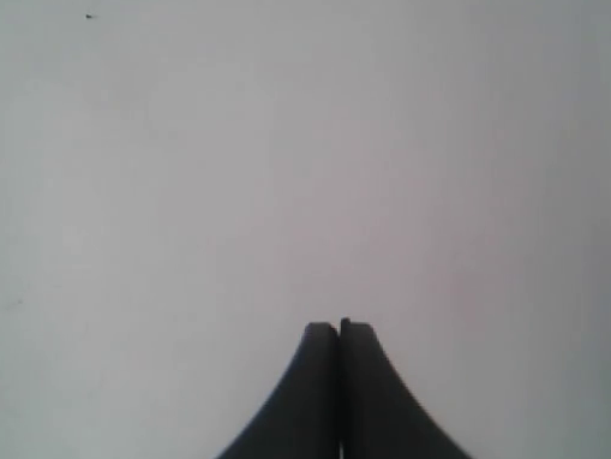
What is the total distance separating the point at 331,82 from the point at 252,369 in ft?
0.441

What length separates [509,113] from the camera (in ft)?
0.882

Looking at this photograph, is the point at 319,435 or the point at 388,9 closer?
the point at 319,435

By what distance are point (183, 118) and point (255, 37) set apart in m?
0.049

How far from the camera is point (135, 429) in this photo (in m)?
0.268

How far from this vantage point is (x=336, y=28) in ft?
0.872

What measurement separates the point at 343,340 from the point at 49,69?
216mm

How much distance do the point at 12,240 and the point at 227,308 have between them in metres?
0.098

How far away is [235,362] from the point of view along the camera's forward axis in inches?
10.56

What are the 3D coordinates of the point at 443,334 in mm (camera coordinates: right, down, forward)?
(64, 48, 272)

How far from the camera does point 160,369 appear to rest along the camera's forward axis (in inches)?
10.54

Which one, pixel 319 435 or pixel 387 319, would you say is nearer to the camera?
pixel 319 435

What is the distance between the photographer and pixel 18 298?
26.8 centimetres

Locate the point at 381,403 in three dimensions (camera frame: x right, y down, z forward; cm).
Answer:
(1.1, 2.5, 8.6)

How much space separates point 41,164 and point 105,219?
3.6 centimetres

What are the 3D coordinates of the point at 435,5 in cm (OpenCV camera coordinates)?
(5.9, -10.2, 26.6)

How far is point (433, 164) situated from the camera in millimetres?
270

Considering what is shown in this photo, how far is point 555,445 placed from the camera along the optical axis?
0.271 meters

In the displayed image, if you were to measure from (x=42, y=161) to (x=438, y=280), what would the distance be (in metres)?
0.185

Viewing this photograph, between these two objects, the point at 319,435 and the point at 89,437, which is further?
the point at 89,437

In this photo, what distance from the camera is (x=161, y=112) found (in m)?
0.266
